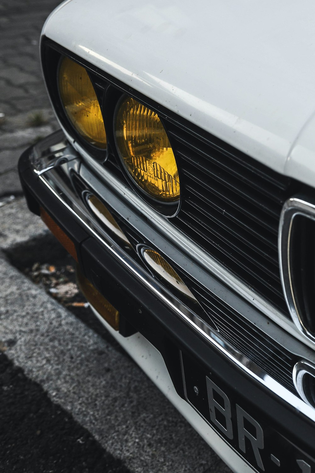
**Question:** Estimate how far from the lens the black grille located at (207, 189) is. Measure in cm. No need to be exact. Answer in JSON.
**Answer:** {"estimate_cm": 80}

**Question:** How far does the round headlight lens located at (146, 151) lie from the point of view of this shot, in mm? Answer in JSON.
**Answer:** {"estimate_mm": 883}

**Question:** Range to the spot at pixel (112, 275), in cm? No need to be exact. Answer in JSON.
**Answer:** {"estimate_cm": 90}

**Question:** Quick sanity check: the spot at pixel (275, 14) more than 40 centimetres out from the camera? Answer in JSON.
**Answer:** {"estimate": true}

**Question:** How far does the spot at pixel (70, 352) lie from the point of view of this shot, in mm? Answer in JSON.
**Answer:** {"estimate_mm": 1221}

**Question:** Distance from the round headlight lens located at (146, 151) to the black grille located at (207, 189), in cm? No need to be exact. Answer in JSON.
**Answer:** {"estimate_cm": 13}

